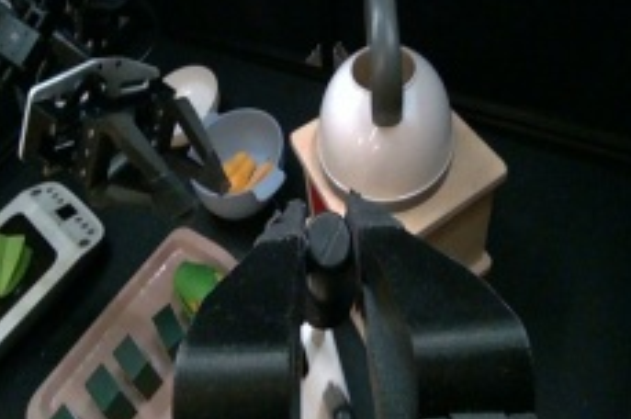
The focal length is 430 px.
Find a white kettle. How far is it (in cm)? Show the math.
Location: (384, 125)
Edge pixels: (337, 73), (450, 110)
Span in the image = √((450 - 337)² + (110 - 73)²) = 119 px
Physical span ≈ 9.7 cm
Depth = focal length × physical span / span in the image = 430 × 9.7 / 119 = 35.1 cm
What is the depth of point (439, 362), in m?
0.072
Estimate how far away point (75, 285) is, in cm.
51.9
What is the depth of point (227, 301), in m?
0.087
